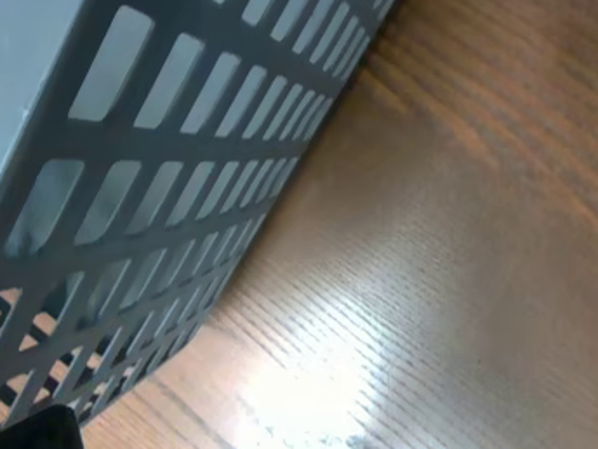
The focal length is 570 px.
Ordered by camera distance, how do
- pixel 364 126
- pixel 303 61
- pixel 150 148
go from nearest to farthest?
pixel 150 148 < pixel 303 61 < pixel 364 126

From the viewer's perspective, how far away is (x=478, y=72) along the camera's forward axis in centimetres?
31.8

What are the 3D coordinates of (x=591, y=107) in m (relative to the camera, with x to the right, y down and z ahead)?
(0.161, -0.065, 0.299)

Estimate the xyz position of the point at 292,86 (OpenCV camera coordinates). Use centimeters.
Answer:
(-0.2, -5.7, 23.6)

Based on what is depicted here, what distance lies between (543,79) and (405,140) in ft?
0.275

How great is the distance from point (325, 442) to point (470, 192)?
0.610 ft

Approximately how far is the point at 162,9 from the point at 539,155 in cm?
25.1

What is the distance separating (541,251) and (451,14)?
5.73 inches

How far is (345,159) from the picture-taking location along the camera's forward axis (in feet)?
1.143

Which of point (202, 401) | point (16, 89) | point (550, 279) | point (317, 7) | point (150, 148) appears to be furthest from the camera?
point (202, 401)

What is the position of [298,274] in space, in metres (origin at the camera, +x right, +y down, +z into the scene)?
(0.000, 0.032, 0.364)

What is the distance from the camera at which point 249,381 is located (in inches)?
14.99

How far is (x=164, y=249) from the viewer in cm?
21.8

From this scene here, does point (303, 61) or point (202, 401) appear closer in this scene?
point (303, 61)

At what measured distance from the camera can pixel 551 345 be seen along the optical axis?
12.34 inches

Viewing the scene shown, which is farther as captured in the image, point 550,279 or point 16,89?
point 550,279

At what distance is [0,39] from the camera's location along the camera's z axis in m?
0.099

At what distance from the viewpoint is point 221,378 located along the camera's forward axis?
38.8cm

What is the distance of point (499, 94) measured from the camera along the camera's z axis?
31.5cm

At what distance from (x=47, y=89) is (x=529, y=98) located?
0.903 feet

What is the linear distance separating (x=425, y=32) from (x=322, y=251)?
14.5 cm

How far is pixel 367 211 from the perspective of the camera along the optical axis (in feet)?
1.135

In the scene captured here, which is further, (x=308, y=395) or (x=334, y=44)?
(x=308, y=395)
